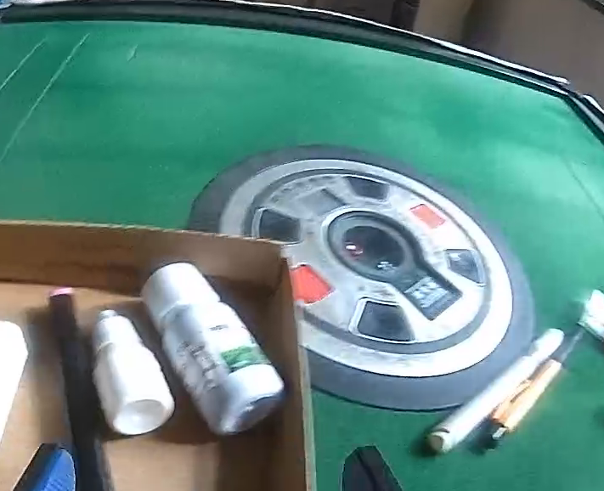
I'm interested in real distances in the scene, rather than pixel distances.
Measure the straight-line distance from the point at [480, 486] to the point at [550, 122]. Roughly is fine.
0.52 meters.
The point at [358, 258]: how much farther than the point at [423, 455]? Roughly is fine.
0.09 meters.
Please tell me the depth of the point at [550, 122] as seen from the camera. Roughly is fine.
0.59 meters.
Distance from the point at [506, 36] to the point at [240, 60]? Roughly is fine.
1.74 meters.
